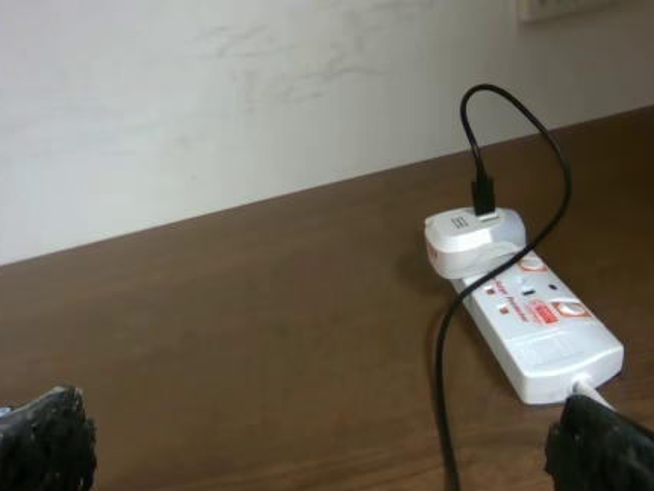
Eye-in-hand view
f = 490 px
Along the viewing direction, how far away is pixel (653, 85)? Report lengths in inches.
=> about 24.7in
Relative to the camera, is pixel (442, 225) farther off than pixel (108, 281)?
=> no
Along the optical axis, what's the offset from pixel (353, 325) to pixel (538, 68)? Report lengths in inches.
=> about 8.3in
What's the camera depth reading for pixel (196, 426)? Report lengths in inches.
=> about 13.0in
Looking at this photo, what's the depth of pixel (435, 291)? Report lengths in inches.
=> about 15.8in
